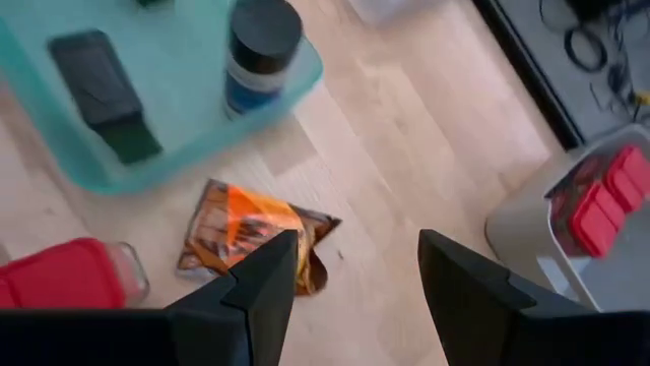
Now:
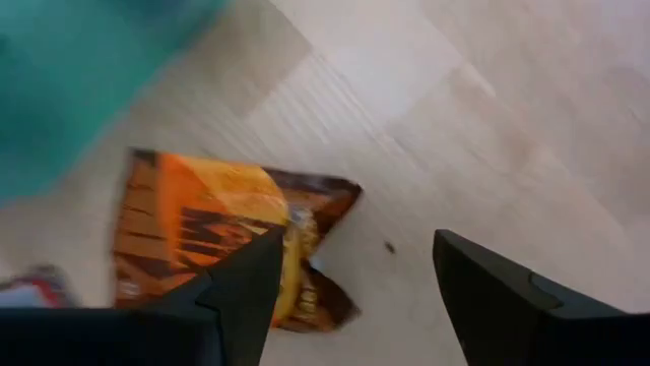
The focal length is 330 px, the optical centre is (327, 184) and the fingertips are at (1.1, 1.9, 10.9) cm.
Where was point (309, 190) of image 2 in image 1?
[312, 218]
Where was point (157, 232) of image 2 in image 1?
[222, 227]
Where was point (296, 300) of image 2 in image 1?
[301, 271]
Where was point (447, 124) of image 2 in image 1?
[371, 201]
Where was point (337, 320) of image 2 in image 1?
[317, 287]
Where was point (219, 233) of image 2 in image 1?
[262, 233]
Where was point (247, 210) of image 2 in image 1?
[279, 223]
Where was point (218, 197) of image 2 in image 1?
[262, 213]
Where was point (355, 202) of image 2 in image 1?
[333, 228]
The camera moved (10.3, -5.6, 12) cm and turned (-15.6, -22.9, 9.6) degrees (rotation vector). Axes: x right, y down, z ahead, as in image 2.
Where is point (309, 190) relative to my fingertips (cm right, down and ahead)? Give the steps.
In image 1: (312, 218)
Lens distortion: small
Without the rotation = (312, 218) rotated by (15.6, 22.9, -9.6) degrees = (448, 116)
Disparity in x = 448 - 309 = 139 px
Pixels from centre = 448 - 327 = 121 px
Depth = (focal length * move right - pixels from centre * move ahead) / disparity = (330 * 10.3 - 121 * 12) / 139 = (3399 - 1452) / 139 = 1947 / 139 = 14.0 cm
Right of the camera = (x - centre x) * depth / focal length = (309 - 327) * 14.0 / 330 = -0.8 cm
Down from the camera = (y - centre y) * depth / focal length = (190 - 184) * 14.0 / 330 = 0.3 cm
Offset = (right, down, depth) - fingertips = (-0.8, 0.3, 14.0) - (1.1, 1.9, 10.9) = (-1.9, -1.6, 3.1) cm
Between the fingers? no
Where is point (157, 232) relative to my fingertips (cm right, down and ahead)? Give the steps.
In image 1: (222, 227)
Lens distortion: small
Without the rotation = (222, 227) rotated by (15.6, 22.9, -9.6) degrees = (358, 141)
Disparity in x = 358 - 157 = 201 px
Pixels from centre = 358 - 327 = 31 px
Depth = (focal length * move right - pixels from centre * move ahead) / disparity = (330 * 10.3 - 31 * 12) / 201 = (3399 - 372) / 201 = 3027 / 201 = 15.1 cm
Right of the camera = (x - centre x) * depth / focal length = (157 - 327) * 15.1 / 330 = -7.8 cm
Down from the camera = (y - centre y) * depth / focal length = (232 - 184) * 15.1 / 330 = 2.2 cm
Offset = (right, down, depth) - fingertips = (-7.8, 2.2, 15.1) - (1.1, 1.9, 10.9) = (-8.9, 0.3, 4.2) cm
Between the fingers? no
